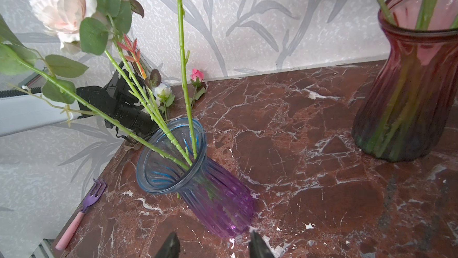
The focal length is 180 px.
- If a tracker's offset is estimated x minus true x (rightward positive), and it put the estimate on the stem seen at x=384, y=8 when the truth was the purple vase seen at x=229, y=197, is the offset negative or positive?
- Positive.
- Which of the purple vase seen at x=229, y=197 or the stem seen at x=384, y=8 survives longer if the picture is cropped upward from its bottom?
- The stem.
- Looking at a see-through print of this image from the printed side, is the purple vase seen at x=229, y=197 to the left or right of the stem seen at x=384, y=8?
- Left.
- Using screen coordinates where y increases downward, is the dy needed to move a cursor from the purple vase seen at x=229, y=197 to the stem seen at x=384, y=8 positive or negative?
- Negative.
